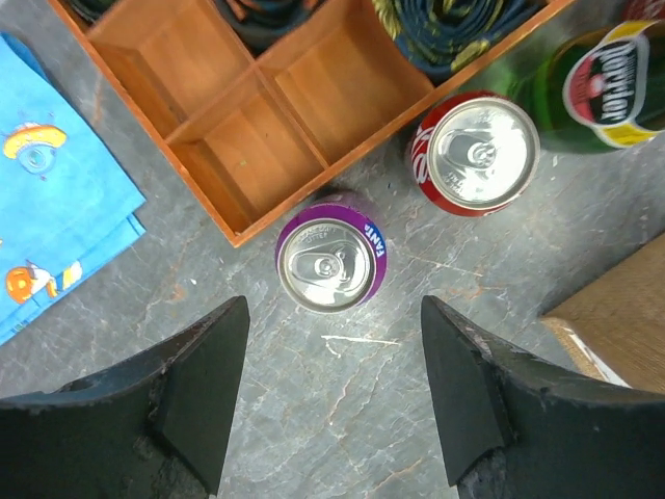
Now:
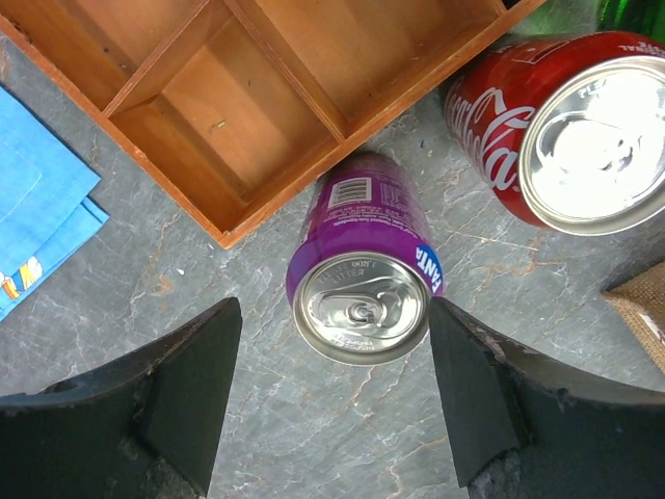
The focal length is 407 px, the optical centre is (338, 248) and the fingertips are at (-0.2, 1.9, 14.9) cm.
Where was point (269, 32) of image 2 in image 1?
[284, 98]
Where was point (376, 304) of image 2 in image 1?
[336, 260]
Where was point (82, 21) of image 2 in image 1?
[159, 91]
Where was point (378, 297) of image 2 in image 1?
[338, 256]
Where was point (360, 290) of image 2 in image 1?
[324, 249]
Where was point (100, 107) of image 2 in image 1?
[163, 136]
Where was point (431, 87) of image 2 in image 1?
[388, 135]
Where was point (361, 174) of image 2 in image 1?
[339, 197]
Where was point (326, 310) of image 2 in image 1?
[300, 265]
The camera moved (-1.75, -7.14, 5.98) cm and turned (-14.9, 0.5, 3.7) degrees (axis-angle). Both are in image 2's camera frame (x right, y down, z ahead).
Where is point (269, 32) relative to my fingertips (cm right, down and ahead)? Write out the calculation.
In image 1: (284, 98)
Lens distortion: small
With the camera's turn undone = (284, 98) rotated by (14.9, -0.5, -3.7) degrees = (257, -34)
Shift in y = -34 - 32 = -66 px
Pixels from centre = -34 - 248 = -282 px
Depth = (focal length × move down - pixels from centre × move ahead) / shift = (407 × (-7.14) - (-282) × 5.98) / (-66) = (-2905.98 - (-1686.36)) / (-66) = -1219.62 / (-66) = 18.5 cm
Right of the camera = (x - centre x) × depth / focal length = (269 - 338) × 18.5 / 407 = -3.1 cm
Down from the camera = (y - centre y) × depth / focal length = (32 - 248) × 18.5 / 407 = -9.8 cm
From the fingertips = (right, down, depth) - fingertips = (-3.1, -9.8, 18.5) - (-0.2, 1.9, 14.9) = (-2.9, -11.7, 3.6) cm
If I closed now, would that point be between the fingertips? no
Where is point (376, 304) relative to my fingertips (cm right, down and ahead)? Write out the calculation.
In image 1: (336, 260)
Lens distortion: small
With the camera's turn undone = (336, 260) rotated by (14.9, -0.5, -3.7) degrees = (330, 153)
Shift in y = 153 - 304 = -151 px
Pixels from centre = 153 - 248 = -95 px
Depth = (focal length × move down - pixels from centre × move ahead) / shift = (407 × (-7.14) - (-95) × 5.98) / (-151) = (-2905.98 - (-568.1)) / (-151) = -2337.88 / (-151) = 15.5 cm
Right of the camera = (x - centre x) × depth / focal length = (376 - 338) × 15.5 / 407 = 1.4 cm
Down from the camera = (y - centre y) × depth / focal length = (304 - 248) × 15.5 / 407 = 2.1 cm
From the fingertips = (right, down, depth) - fingertips = (1.4, 2.1, 15.5) - (-0.2, 1.9, 14.9) = (1.6, 0.2, 0.6) cm
If I closed now, would that point be between the fingertips? yes
